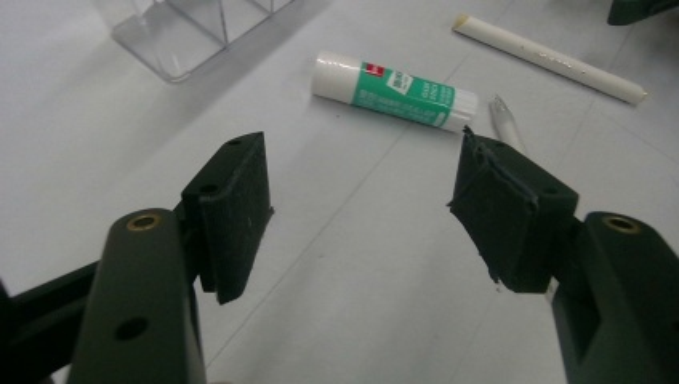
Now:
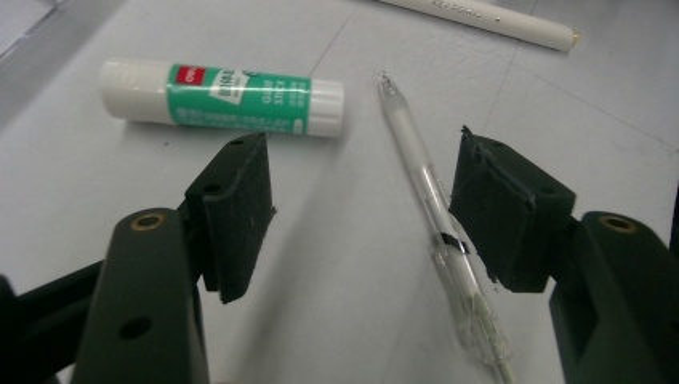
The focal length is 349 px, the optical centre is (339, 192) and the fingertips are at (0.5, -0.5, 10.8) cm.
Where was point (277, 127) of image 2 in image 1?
[424, 116]
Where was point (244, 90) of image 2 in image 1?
[410, 85]
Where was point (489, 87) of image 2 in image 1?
[572, 120]
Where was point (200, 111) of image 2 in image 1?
[376, 95]
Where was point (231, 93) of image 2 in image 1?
[401, 86]
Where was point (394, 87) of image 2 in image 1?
[504, 106]
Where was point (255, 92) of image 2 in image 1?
[417, 88]
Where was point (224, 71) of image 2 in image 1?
[397, 71]
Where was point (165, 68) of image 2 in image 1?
[358, 61]
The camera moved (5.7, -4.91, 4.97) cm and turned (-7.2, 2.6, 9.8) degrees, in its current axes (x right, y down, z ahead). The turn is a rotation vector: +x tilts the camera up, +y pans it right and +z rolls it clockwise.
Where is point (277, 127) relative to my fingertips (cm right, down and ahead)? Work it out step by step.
Same point in image 1: (424, 116)
Lens distortion: small
With the camera's turn undone = (424, 116) rotated by (7.2, -2.6, -9.8) degrees = (392, 57)
Parallax in x = 392 − 277 = 115 px
Pixels from centre = 392 − 339 = 53 px
Depth = (focal length × move right − pixels from centre × move ahead) ÷ parallax = (349 × 5.7 − 53 × 4.97) ÷ 115 = (1989.3 − 263.41) ÷ 115 = 1725.89 ÷ 115 = 15.0 cm
Right of the camera = (x − centre x) × depth ÷ focal length = (277 − 339) × 15.0 ÷ 349 = -2.7 cm
Down from the camera = (y − centre y) × depth ÷ focal length = (127 − 192) × 15.0 ÷ 349 = -2.8 cm
Offset = (right, down, depth) − fingertips = (-2.7, -2.8, 15.0) − (0.5, -0.5, 10.8) = (-3.2, -2.3, 4.2) cm
Between the fingers? no
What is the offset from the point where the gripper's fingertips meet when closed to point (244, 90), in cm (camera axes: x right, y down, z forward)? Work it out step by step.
Same point in image 1: (410, 85)
Lens distortion: small
With the camera's turn undone = (410, 85) rotated by (7.2, -2.6, -9.8) degrees = (373, 26)
Parallax in x = 373 − 244 = 129 px
Pixels from centre = 373 − 339 = 34 px
Depth = (focal length × move right − pixels from centre × move ahead) ÷ parallax = (349 × 5.7 − 34 × 4.97) ÷ 129 = (1989.3 − 168.98) ÷ 129 = 1820.32 ÷ 129 = 14.1 cm
Right of the camera = (x − centre x) × depth ÷ focal length = (244 − 339) × 14.1 ÷ 349 = -3.8 cm
Down from the camera = (y − centre y) × depth ÷ focal length = (90 − 192) × 14.1 ÷ 349 = -4.1 cm
Offset = (right, down, depth) − fingertips = (-3.8, -4.1, 14.1) − (0.5, -0.5, 10.8) = (-4.3, -3.6, 3.3) cm
Between the fingers? no
